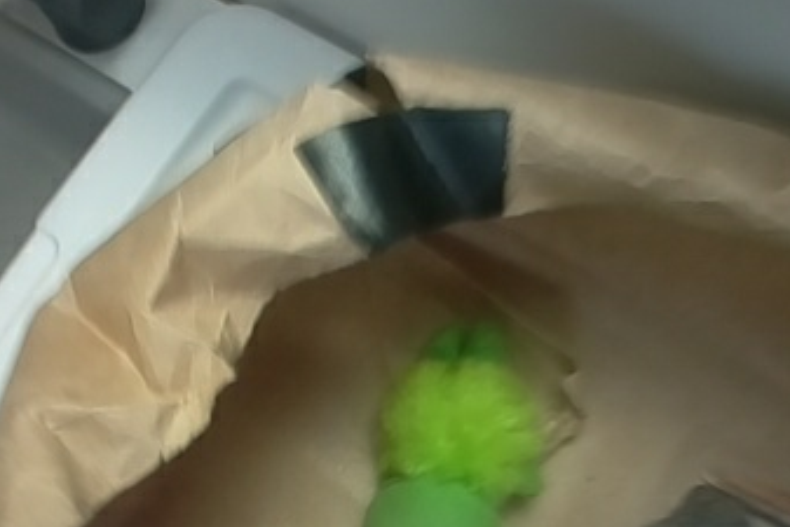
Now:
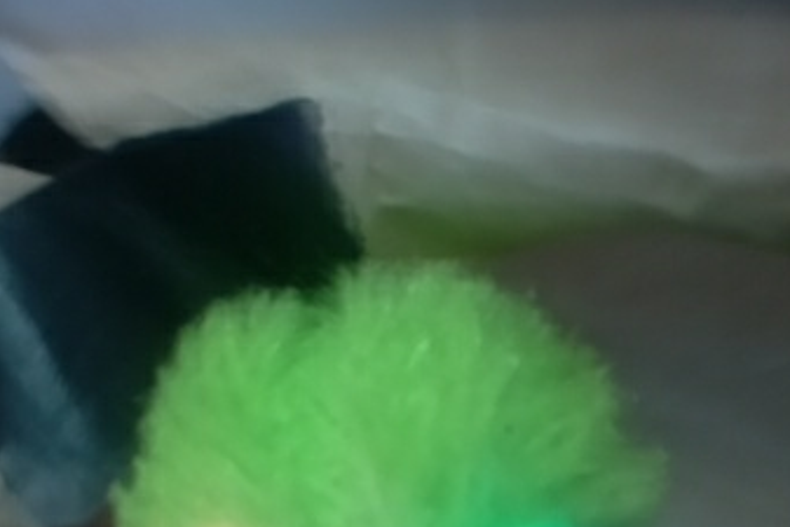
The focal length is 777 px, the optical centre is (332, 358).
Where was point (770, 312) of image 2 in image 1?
[646, 271]
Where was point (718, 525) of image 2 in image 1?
[588, 405]
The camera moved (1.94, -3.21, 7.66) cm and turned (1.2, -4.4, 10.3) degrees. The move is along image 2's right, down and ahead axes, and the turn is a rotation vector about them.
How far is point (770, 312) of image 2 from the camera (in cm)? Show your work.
Match in image 1: (646, 271)
Lens distortion: too large to triangulate
Estimated depth ~ 16.1 cm
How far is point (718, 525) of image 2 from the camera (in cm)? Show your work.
Match in image 1: (588, 405)
Lens distortion: too large to triangulate
Estimated depth ~ 16.2 cm
